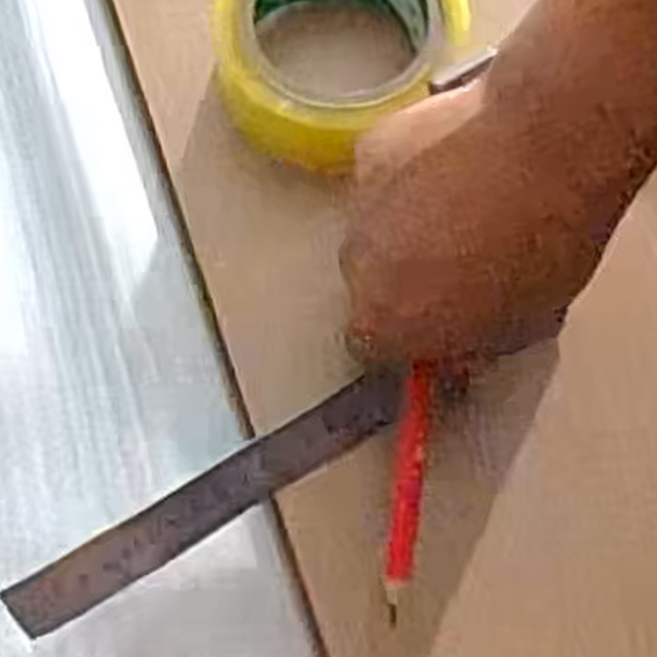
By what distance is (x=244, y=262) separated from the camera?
19.05 inches

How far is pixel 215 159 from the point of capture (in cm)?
48.6

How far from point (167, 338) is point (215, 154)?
3.36 inches

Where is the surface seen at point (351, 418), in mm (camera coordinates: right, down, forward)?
(9, 35, 437)

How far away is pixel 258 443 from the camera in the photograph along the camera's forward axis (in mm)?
428

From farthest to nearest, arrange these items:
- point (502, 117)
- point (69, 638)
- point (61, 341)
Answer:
point (61, 341) → point (69, 638) → point (502, 117)

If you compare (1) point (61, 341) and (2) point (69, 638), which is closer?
(2) point (69, 638)

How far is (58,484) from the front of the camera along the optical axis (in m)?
0.451

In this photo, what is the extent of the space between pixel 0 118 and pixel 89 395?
0.453 ft

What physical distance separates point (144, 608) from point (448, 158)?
213 mm

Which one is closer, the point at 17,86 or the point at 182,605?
the point at 182,605

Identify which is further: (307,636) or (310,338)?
(310,338)

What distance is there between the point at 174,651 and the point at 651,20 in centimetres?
28.4

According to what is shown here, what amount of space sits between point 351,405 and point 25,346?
0.477ft

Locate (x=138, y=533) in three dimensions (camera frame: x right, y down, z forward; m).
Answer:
(-0.071, 0.077, 0.419)

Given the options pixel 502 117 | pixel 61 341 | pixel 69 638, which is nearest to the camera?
pixel 502 117

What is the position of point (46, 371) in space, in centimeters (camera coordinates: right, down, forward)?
(-12.0, 1.8, 46.9)

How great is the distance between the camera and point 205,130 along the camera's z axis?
485 mm

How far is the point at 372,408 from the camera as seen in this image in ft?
1.434

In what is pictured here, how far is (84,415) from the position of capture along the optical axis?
18.19 inches

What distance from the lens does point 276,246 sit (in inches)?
19.17

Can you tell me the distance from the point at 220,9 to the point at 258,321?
0.135 meters

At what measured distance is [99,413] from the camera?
46.1cm
